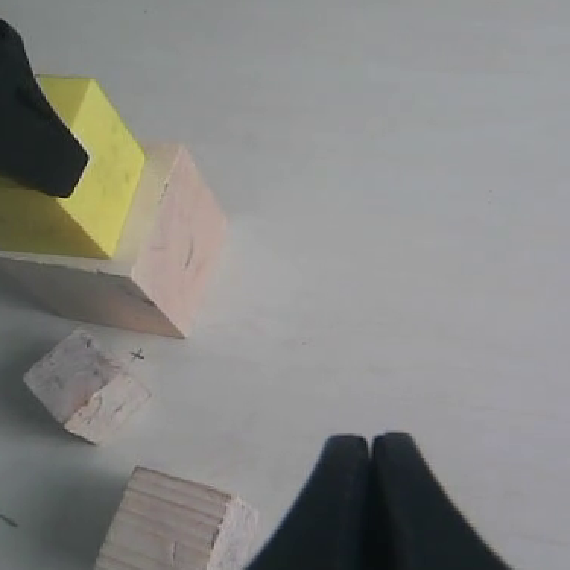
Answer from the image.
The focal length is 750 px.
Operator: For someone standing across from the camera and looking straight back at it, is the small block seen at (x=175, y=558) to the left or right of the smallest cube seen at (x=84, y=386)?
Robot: left
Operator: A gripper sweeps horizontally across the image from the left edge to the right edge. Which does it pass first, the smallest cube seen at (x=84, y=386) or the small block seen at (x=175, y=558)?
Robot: the smallest cube
